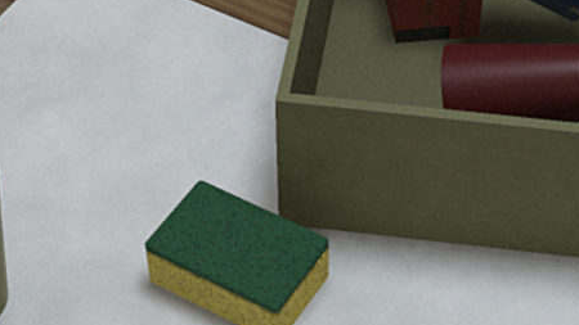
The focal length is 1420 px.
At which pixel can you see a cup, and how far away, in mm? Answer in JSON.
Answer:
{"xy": [519, 80], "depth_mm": 900}

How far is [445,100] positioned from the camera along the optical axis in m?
0.910

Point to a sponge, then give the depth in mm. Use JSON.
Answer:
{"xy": [238, 260], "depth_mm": 898}

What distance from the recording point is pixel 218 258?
2.949 ft

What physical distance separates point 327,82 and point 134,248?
0.201 meters

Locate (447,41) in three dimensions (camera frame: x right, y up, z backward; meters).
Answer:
(0.120, 0.092, -1.080)

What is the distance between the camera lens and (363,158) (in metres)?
0.904

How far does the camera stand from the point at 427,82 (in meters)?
1.050

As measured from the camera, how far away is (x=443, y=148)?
88.5 centimetres

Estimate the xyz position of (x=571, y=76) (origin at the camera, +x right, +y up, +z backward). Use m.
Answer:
(0.178, 0.054, -0.893)

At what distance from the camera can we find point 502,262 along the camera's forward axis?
0.944 metres

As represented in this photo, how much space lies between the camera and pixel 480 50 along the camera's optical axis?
0.919 meters

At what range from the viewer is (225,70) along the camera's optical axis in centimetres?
107.0
